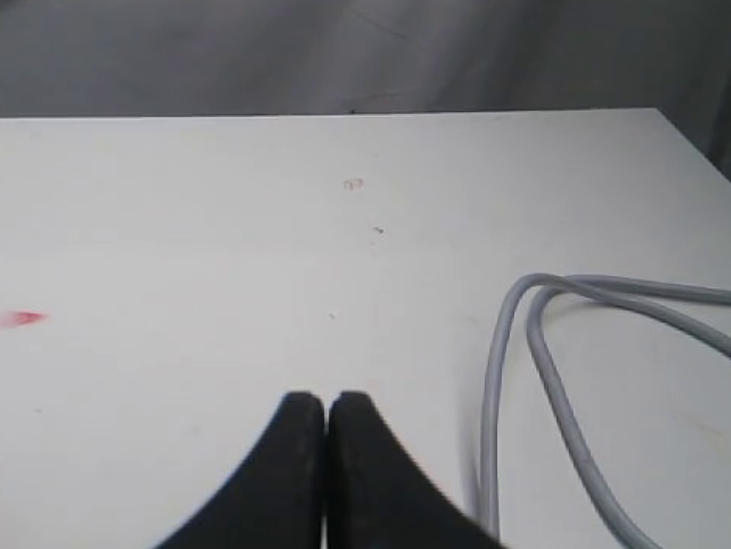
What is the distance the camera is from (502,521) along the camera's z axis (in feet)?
1.076

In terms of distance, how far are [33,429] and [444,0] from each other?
0.717 m

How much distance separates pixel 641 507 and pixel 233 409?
18.7cm

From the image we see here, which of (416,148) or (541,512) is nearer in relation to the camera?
(541,512)

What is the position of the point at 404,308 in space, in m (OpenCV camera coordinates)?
(0.022, 0.019, 0.445)

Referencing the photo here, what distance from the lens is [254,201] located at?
0.540 meters

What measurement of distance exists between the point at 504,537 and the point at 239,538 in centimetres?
27.0

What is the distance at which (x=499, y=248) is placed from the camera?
502 mm

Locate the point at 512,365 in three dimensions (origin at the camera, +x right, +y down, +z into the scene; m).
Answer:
(0.076, 0.048, 0.409)

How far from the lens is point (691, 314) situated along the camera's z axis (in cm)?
45.3

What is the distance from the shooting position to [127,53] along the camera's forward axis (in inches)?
34.59

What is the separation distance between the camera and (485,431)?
0.361 m

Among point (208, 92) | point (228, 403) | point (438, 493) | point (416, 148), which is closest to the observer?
point (438, 493)

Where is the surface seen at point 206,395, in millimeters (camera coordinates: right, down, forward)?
(-79, 60, 379)

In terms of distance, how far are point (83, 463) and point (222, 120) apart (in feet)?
1.254

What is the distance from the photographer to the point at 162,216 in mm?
519

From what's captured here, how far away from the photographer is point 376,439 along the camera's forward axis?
10.0 cm

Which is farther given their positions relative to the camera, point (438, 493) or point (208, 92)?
point (208, 92)

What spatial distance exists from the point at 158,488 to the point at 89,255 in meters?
0.199

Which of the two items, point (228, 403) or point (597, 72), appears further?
point (597, 72)

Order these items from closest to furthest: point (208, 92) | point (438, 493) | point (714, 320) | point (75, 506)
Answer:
point (438, 493), point (75, 506), point (714, 320), point (208, 92)

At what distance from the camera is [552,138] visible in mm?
643

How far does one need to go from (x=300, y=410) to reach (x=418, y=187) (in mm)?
466
